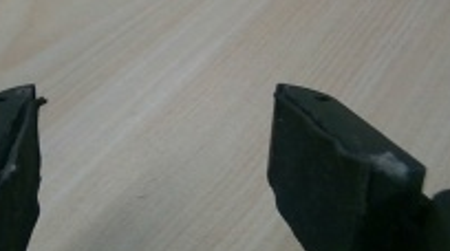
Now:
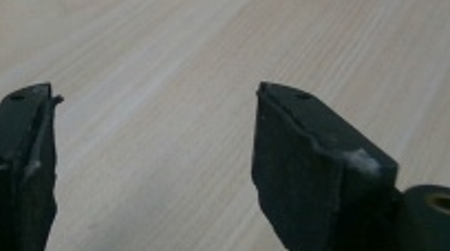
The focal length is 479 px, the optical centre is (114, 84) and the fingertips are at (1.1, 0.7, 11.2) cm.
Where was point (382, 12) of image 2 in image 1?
out of view
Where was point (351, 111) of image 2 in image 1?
[398, 90]
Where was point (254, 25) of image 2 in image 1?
[298, 3]
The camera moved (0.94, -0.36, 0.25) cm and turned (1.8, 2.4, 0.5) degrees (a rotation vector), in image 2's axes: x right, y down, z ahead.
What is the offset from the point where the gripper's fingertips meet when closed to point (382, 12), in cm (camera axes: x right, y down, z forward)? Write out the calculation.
Match in image 1: out of view, so can't triangulate
Estimated depth ≈ 20.9 cm
Right of the camera = (x - centre x) × depth / focal length = (382 - 114) × 20.9 / 479 = 11.7 cm
Down from the camera = (y - centre y) × depth / focal length = (12 - 84) × 20.9 / 479 = -3.1 cm
Offset = (right, down, depth) - fingertips = (11.7, -3.1, 20.9) - (1.1, 0.7, 11.2) = (10.6, -3.8, 9.7) cm
If I closed now, would that point be between the fingertips? no
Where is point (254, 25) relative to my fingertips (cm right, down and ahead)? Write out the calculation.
Match in image 1: (298, 3)
Lens distortion: small
With the camera's turn undone = (298, 3) rotated by (-1.8, -2.4, -0.5) degrees = (274, 18)
Disparity in x = 274 - 254 = 20 px
Pixels from centre = 274 - 114 = 160 px
Depth = (focal length × move right - pixels from centre × move ahead) / disparity = (479 × 0.94 - 160 × 0.25) / 20 = (450.26 - 40) / 20 = 410.26 / 20 = 20.5 cm
Right of the camera = (x - centre x) × depth / focal length = (254 - 114) × 20.5 / 479 = 6.0 cm
Down from the camera = (y - centre y) × depth / focal length = (25 - 84) × 20.5 / 479 = -2.5 cm
Offset = (right, down, depth) - fingertips = (6.0, -2.5, 20.5) - (1.1, 0.7, 11.2) = (4.9, -3.2, 9.3) cm
If I closed now, would that point be between the fingertips? no
